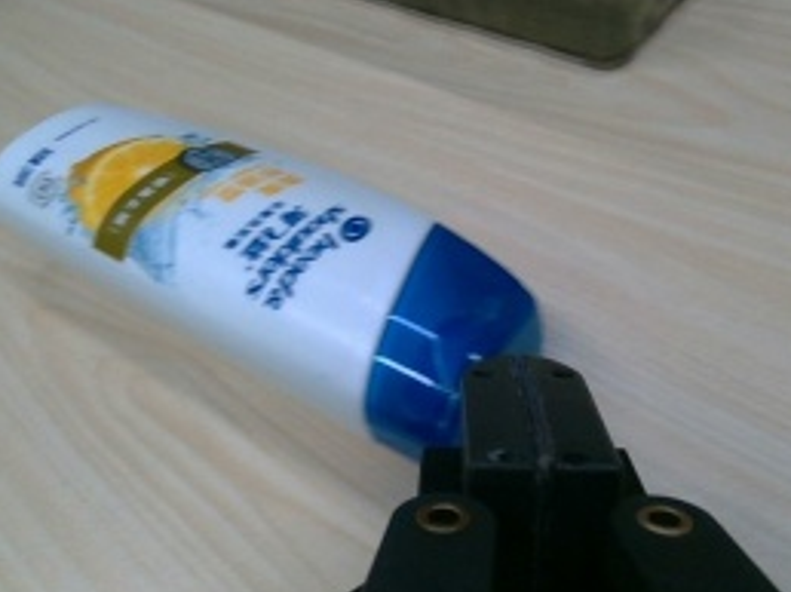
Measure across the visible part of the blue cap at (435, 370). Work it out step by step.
Physical size ≈ 4.2 cm
Edge pixels: (392, 443), (498, 266)
Size in pixels = √((498 - 392)² + (443 - 266)²) = 206 px
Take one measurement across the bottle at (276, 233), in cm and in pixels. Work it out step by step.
Physical size ≈ 4.9 cm
Edge pixels: (215, 348), (313, 167)
Size in pixels = √((313 - 215)² + (348 - 167)²) = 206 px
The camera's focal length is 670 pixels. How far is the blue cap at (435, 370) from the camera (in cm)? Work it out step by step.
Depth = focal length · physical size / size in pixels = 670 · 4.2 / 206 = 13.7 cm
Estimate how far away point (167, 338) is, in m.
0.191
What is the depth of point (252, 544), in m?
0.153
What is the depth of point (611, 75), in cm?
22.6
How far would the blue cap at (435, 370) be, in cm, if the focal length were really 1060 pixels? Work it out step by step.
Depth = focal length · physical size / size in pixels = 1060 · 4.2 / 206 = 21.6 cm
